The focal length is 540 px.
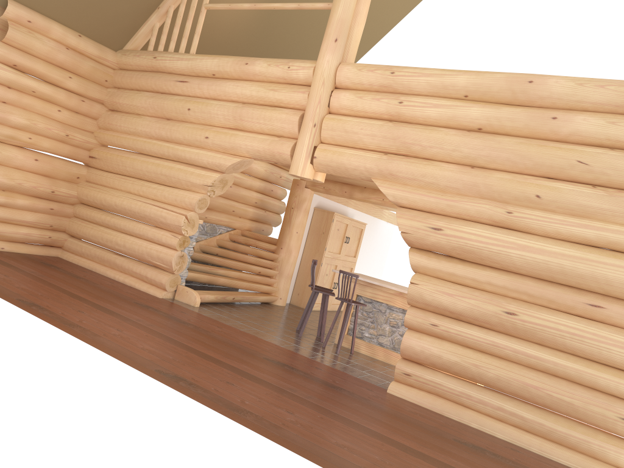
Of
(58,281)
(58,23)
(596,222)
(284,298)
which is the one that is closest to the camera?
(596,222)

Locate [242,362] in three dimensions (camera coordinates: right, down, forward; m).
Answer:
(-0.87, 1.61, 6.75)

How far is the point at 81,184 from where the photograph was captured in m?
11.2

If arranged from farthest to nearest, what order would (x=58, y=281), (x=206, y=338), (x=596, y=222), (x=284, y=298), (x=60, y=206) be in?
(x=284, y=298) → (x=60, y=206) → (x=58, y=281) → (x=206, y=338) → (x=596, y=222)

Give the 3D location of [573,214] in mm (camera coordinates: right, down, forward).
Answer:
(3135, -230, 6472)

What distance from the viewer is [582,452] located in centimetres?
606

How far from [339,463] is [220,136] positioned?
249 inches

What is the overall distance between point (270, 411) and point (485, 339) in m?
2.96

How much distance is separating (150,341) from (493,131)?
5170 millimetres

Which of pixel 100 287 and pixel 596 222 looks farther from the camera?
pixel 100 287

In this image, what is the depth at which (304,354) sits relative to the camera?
26.6 ft

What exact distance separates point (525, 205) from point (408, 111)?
213 cm

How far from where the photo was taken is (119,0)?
10.3m

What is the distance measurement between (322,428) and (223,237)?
25.8ft

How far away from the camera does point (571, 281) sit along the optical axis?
6334mm

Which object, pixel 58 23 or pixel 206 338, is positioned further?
pixel 58 23

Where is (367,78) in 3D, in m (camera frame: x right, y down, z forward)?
(0.83, -2.34, 8.11)

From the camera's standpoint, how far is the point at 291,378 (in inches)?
262

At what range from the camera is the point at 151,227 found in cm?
1003

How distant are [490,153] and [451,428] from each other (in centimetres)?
344

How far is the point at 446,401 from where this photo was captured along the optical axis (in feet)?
22.5

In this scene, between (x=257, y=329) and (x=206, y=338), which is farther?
(x=257, y=329)

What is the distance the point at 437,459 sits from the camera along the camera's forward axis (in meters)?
5.16
